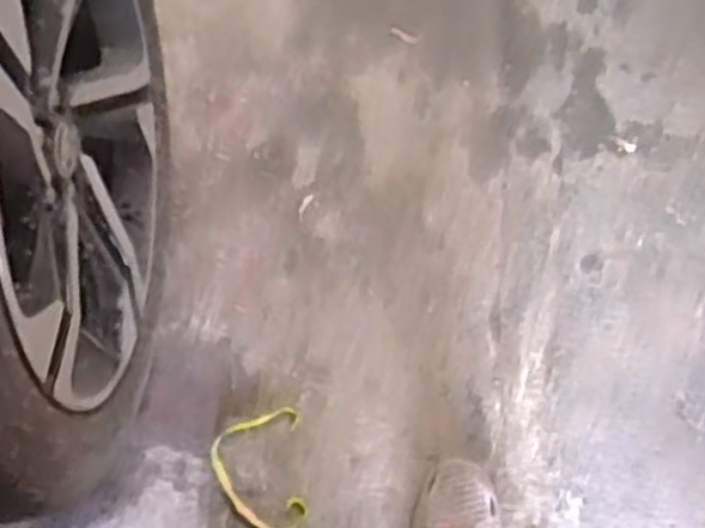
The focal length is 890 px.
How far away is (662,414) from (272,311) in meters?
0.549

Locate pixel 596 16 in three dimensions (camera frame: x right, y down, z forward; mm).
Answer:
(345, -350, 1239)

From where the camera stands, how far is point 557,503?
1.179m

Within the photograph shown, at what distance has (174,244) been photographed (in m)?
1.250

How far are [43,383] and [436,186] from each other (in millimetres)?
648

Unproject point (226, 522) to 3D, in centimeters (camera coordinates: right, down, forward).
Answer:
(-16.5, 34.2, 119.8)

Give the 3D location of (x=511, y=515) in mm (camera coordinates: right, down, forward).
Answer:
(215, 339, 1191)

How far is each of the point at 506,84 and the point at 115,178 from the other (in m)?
0.549

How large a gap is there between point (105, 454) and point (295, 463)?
1.077 ft

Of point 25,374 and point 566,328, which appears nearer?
point 25,374

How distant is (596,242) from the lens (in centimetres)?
121.0

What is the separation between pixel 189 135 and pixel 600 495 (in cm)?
74.7

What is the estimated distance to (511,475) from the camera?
3.922 ft

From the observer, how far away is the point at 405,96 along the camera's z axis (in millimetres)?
1263

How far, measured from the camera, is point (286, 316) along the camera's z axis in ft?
4.041

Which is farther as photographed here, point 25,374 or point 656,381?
point 656,381

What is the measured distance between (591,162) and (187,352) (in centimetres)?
61.4

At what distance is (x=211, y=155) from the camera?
1.258m

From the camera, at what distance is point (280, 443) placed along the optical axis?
3.968 ft

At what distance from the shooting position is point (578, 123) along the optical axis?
123.3 centimetres
